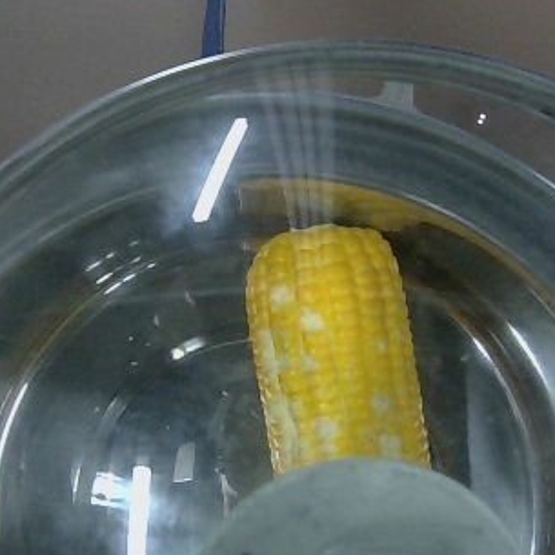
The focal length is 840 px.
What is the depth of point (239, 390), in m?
0.292
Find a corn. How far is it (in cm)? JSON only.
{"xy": [326, 295], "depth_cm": 24.3}
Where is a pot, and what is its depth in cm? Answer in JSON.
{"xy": [48, 375], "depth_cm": 25.1}
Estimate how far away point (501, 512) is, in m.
0.292
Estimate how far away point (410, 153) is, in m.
0.215
